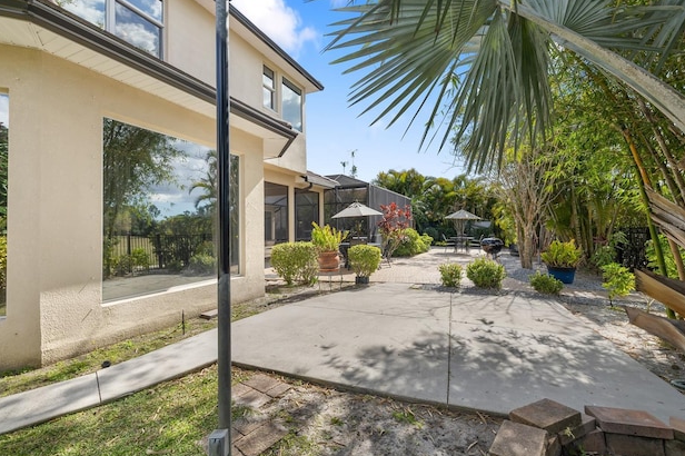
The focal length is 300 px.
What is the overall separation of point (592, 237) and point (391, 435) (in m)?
11.3

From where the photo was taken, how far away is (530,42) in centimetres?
248

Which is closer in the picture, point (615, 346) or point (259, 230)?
point (615, 346)

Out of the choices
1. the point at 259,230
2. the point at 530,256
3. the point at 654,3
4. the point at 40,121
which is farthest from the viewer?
the point at 530,256

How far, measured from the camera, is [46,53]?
3.51 meters

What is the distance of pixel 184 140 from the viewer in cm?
541

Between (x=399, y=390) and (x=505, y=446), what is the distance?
3.49 ft

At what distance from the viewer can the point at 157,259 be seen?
198 inches

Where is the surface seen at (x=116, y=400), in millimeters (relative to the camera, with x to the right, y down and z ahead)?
(-2044, 1562, 2757)

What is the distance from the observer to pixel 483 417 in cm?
240

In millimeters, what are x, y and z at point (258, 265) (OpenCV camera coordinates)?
(-1838, 814, 6647)

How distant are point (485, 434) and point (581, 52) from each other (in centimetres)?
274

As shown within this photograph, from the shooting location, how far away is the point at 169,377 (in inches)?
123

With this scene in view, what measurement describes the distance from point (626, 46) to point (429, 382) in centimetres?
314

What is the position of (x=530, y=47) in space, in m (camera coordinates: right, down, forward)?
(1.58, -1.51, 2.50)

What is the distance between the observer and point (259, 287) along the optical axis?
6.63 m

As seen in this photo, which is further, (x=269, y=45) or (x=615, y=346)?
(x=269, y=45)

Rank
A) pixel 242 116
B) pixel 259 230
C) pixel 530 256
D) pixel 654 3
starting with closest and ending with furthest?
pixel 654 3
pixel 242 116
pixel 259 230
pixel 530 256

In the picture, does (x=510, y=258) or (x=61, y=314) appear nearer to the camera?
(x=61, y=314)

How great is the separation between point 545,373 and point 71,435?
164 inches

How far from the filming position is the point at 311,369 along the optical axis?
3210 mm

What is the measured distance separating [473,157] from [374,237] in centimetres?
1381

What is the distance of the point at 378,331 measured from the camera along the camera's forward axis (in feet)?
14.3
